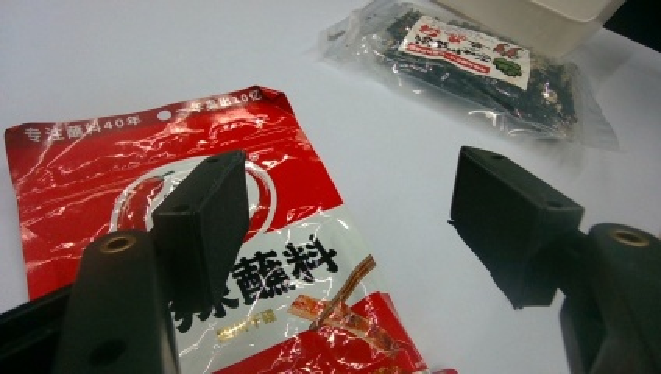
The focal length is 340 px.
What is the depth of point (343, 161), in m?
0.238
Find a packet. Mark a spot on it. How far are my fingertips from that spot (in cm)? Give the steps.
Where the fingertips would meet: pixel (345, 172), depth ≈ 10.8 cm
Packet: pixel (432, 53), depth ≈ 31.9 cm
Ahead = object depth - fingertip depth = 31.9 - 10.8 = 21.1 cm
Right of the fingertips ≈ 9.2 cm
Down from the fingertips ≈ -12.2 cm
Straight-line distance = √(ahead² + right² + down²) = √(21.1² + 9.2² + (-12.2)²) = 26.1 cm
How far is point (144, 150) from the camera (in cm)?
19.3
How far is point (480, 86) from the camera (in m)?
0.294
